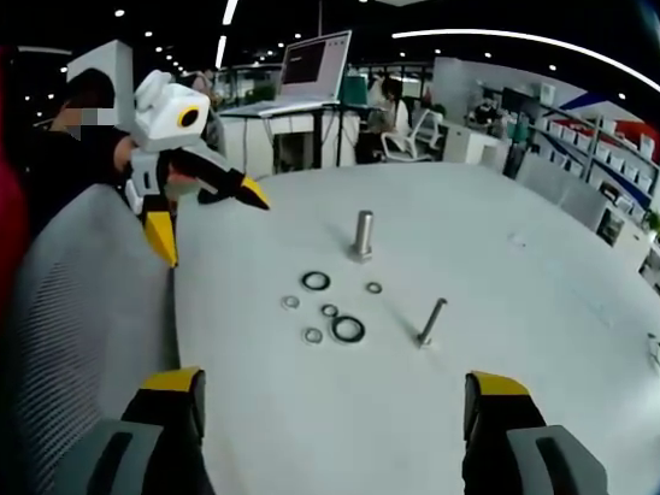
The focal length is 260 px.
larger camera distance the point at x=217, y=219 or the point at x=454, y=364: The point at x=217, y=219.
depth to the point at x=288, y=412: 16.9 centimetres.
further back: the point at x=507, y=115 or the point at x=278, y=58: The point at x=278, y=58.
the point at x=478, y=413 camera range: 6.8 centimetres.
